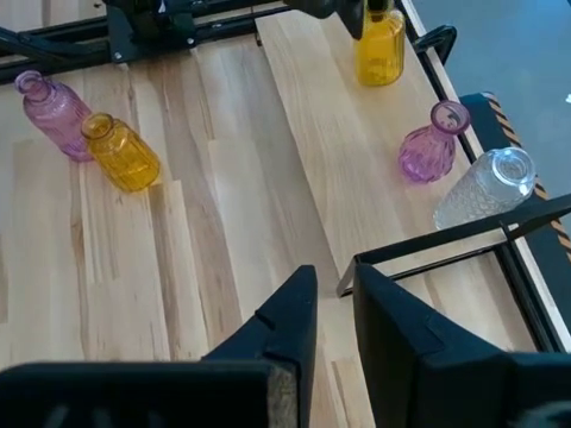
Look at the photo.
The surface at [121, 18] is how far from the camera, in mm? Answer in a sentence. The surface at [121, 18] lies at roughly 585 millimeters from the camera.
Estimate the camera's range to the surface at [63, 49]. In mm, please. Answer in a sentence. The surface at [63, 49] has a depth from the camera of 563 millimeters.
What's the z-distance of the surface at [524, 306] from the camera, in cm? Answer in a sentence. The estimated depth of the surface at [524, 306] from the camera is 43.3 centimeters.
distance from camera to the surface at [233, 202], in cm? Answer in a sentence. In camera coordinates, the surface at [233, 202] has a depth of 50.5 centimeters.
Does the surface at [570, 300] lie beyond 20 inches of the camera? yes
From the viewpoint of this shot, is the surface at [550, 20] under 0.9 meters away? no
